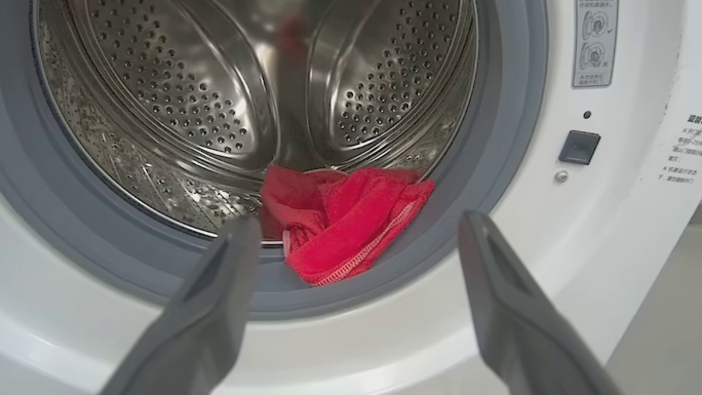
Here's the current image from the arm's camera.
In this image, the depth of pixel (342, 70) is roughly 65.6 centimetres.
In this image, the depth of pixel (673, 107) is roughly 30.0 centimetres.
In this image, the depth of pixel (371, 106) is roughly 68.6 centimetres.
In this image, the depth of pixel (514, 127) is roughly 31.5 centimetres.
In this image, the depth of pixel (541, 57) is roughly 29.3 centimetres.
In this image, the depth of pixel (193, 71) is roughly 65.4 centimetres.
